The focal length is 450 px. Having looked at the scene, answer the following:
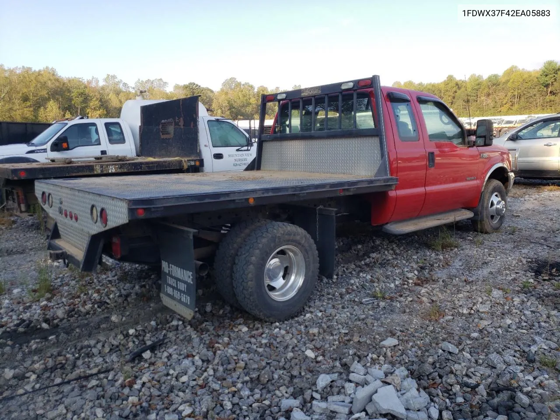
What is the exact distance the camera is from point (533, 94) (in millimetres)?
40656

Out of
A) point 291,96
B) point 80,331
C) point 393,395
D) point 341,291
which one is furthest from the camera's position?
point 291,96

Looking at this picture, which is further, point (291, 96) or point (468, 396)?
point (291, 96)

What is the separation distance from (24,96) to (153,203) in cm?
3572

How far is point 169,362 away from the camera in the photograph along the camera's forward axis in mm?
3254

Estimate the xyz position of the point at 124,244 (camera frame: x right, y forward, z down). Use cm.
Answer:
(-120, 347, 27)

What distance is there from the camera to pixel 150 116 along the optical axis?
348 inches

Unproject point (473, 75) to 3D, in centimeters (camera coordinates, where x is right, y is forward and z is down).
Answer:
(1022, 2375, -709)

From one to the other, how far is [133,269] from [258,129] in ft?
8.98

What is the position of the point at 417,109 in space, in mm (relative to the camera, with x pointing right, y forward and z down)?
(1717, 5621, -1257)

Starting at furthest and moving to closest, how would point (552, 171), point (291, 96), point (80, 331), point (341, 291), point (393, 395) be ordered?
point (552, 171)
point (291, 96)
point (341, 291)
point (80, 331)
point (393, 395)

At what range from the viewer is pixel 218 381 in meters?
3.01

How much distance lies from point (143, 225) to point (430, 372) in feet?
7.75

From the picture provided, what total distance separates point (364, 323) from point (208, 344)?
52.2 inches

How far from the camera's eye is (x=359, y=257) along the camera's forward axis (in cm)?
584

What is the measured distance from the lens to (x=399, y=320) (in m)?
3.90

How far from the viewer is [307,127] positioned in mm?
5852

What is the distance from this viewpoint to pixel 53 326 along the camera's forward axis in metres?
3.86

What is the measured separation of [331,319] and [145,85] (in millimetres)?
72531

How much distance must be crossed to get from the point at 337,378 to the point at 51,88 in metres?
40.0

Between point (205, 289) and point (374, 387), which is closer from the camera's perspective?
point (374, 387)

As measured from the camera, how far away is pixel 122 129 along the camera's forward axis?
9.68 metres

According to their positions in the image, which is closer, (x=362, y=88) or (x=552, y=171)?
(x=362, y=88)
